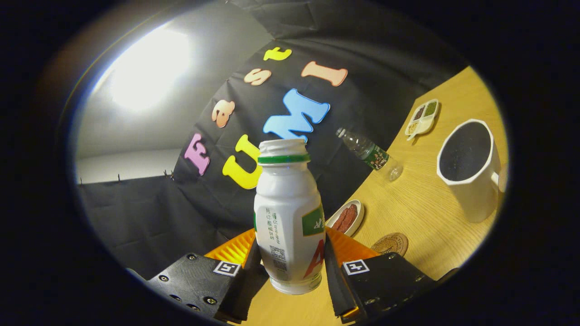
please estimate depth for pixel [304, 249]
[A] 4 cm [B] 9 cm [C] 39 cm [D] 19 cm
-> [B]
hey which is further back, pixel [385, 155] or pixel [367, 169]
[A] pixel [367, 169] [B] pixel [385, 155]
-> [A]
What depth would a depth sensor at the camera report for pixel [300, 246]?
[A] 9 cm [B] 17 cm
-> [A]
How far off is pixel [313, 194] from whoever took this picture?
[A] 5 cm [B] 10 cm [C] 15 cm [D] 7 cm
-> [B]
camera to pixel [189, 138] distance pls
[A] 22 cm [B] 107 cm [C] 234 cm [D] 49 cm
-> [B]
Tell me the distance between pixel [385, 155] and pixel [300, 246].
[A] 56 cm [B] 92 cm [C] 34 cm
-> [C]
